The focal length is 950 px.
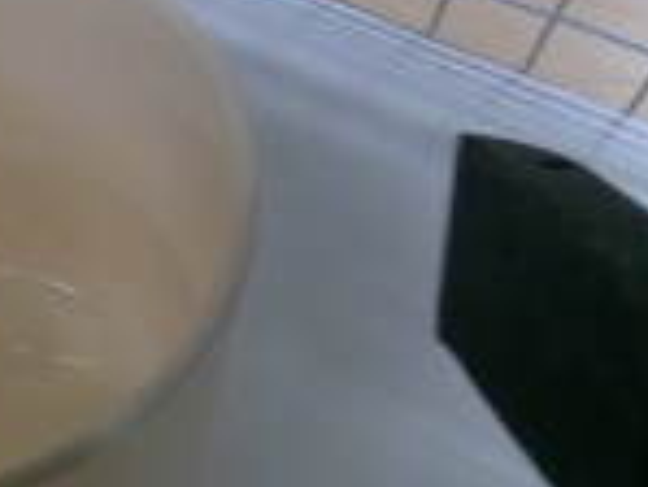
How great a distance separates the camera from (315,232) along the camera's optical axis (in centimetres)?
21.9

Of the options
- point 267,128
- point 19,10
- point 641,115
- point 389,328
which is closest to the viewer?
point 19,10

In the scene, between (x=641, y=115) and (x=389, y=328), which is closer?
(x=389, y=328)

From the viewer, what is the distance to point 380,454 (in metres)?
0.195

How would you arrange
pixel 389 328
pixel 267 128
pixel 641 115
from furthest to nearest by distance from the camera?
pixel 641 115 > pixel 267 128 > pixel 389 328

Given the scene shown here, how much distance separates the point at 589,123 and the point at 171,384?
175mm

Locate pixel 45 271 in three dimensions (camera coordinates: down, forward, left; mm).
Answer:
(6, 186, 56)

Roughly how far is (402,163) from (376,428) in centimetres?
6.7

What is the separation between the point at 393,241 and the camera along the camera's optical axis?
0.223m

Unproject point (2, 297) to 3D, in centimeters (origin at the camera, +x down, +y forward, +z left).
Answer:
(1.2, 18.7, 6.5)

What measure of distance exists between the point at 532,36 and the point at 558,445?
21.2cm

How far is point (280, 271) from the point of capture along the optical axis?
0.696ft

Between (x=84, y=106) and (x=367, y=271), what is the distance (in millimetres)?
88

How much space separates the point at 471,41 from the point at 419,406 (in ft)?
0.397

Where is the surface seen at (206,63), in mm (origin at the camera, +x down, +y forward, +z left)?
(-23, 121, 15)

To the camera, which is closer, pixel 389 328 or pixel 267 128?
pixel 389 328

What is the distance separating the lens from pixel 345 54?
251 millimetres

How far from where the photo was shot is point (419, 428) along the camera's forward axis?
0.200 metres

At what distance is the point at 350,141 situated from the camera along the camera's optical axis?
0.774ft

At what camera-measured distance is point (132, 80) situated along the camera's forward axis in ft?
0.450

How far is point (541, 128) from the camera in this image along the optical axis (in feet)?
0.815

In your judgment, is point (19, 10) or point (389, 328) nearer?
point (19, 10)

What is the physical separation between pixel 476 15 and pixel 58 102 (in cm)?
16.9
